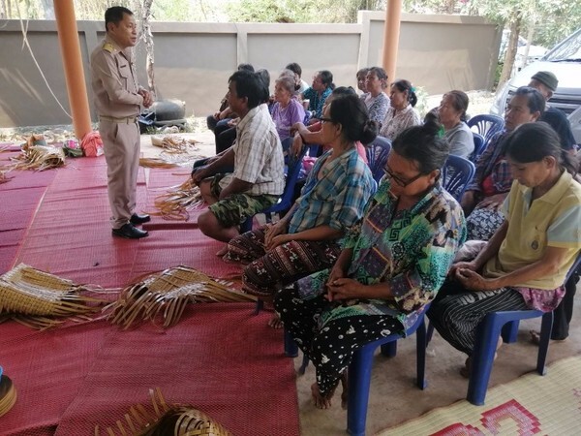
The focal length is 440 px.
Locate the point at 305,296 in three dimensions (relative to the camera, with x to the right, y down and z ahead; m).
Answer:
(0.06, 0.34, 1.87)

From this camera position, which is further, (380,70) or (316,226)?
(380,70)

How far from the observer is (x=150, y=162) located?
5.35 meters

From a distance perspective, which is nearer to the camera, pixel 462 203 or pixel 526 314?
pixel 526 314

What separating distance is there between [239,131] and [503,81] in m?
10.1

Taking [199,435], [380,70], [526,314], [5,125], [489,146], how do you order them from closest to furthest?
[199,435], [526,314], [489,146], [380,70], [5,125]

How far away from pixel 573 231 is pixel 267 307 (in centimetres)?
153

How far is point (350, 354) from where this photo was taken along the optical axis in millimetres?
1563

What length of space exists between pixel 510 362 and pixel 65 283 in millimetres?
2473

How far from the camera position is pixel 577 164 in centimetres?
203

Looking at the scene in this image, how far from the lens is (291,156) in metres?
3.14

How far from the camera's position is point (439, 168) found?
5.19ft

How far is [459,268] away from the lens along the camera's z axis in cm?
192

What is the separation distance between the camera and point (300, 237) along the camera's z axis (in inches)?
83.0

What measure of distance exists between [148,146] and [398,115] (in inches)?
158

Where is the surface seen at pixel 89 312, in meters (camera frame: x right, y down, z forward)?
(-1.13, 0.53, 2.48)

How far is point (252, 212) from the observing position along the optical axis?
2785mm

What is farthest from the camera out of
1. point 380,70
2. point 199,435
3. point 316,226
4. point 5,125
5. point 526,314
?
point 5,125

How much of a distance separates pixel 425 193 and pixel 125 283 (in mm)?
2025

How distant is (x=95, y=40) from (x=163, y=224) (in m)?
5.57

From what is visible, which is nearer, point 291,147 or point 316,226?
point 316,226

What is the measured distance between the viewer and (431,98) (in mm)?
10555

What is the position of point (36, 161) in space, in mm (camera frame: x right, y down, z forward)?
(-3026, -674, 5242)
